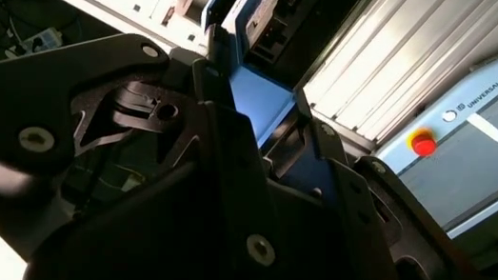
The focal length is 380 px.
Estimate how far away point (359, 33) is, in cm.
49.0
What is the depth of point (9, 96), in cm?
7.3
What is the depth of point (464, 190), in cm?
57.1
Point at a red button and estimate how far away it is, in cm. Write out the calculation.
Location: (423, 143)
Opposite edges: (417, 134), (430, 154)
Apparent span = √((430 − 417)² + (154 − 134)²) = 24 px
Physical span ≈ 3.2 cm
Distance from the camera = focal length × physical span / apparent span = 380 × 3.2 / 24 = 50.7 cm
